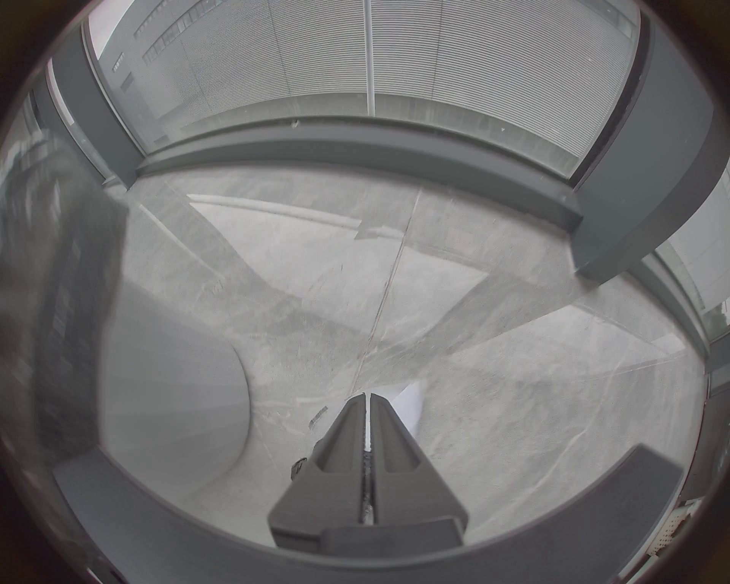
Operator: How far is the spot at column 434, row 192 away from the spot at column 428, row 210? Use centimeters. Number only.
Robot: 4
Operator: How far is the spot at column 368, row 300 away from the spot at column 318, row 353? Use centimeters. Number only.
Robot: 8
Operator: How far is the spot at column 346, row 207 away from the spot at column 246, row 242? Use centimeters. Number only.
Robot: 15
